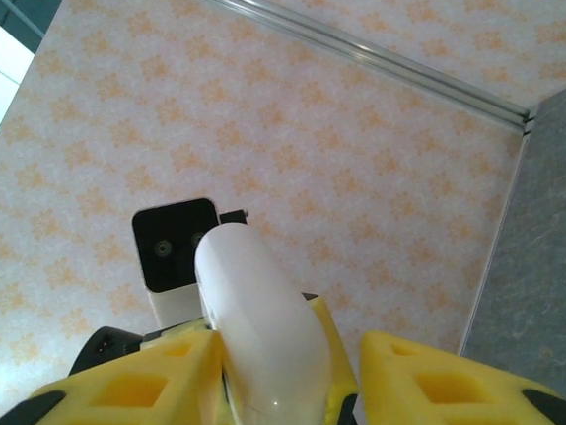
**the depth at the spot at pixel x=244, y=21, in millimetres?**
773 millimetres, roughly.

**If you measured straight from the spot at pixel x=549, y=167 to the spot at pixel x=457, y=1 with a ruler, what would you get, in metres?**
0.301 metres

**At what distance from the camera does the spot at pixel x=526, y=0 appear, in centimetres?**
Maybe 52.5 centimetres.

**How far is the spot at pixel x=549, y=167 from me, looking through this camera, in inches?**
Roughly 23.9 inches from the viewpoint.

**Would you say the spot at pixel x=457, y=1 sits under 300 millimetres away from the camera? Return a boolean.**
false

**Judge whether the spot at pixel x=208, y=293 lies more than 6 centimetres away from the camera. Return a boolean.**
true

